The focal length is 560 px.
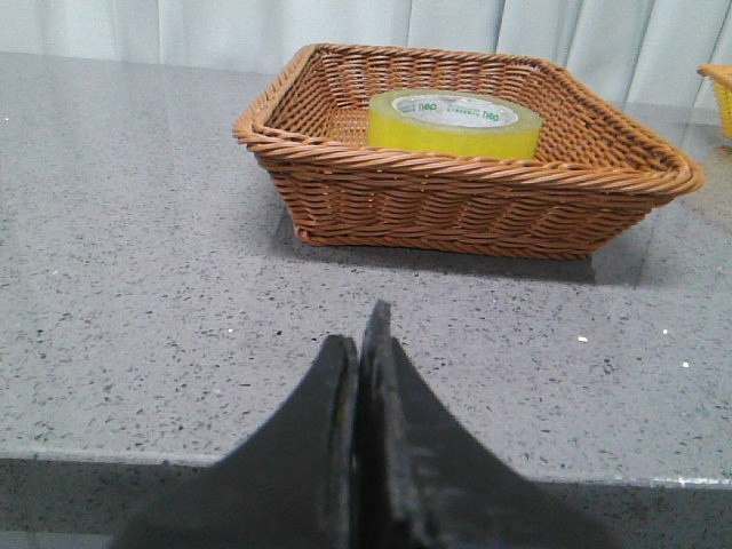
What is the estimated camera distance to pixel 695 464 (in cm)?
19.7

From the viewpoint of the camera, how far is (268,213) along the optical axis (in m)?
0.356

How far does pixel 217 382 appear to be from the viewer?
216 millimetres

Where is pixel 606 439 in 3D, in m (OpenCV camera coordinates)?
(0.087, 0.069, 0.205)

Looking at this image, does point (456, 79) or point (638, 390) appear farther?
point (456, 79)

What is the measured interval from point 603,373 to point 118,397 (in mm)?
193

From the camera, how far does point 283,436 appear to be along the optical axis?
0.077 metres

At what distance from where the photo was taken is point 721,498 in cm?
19.1

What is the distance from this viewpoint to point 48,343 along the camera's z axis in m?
0.229

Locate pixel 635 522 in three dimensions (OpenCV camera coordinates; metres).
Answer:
(0.092, 0.094, 0.194)

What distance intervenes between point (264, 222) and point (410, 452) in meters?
0.283

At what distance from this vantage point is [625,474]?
0.192 m

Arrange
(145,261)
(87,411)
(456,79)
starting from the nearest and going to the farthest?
(87,411) → (145,261) → (456,79)

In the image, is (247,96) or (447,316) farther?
(247,96)

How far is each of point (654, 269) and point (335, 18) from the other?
538mm

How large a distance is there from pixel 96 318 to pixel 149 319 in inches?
0.87

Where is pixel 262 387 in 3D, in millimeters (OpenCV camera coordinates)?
(-40, 53, 215)

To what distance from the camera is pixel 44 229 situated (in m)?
0.316

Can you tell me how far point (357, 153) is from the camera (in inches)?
10.37

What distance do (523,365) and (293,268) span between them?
127 millimetres

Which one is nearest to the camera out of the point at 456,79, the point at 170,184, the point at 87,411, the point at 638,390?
the point at 87,411

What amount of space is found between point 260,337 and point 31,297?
0.355ft
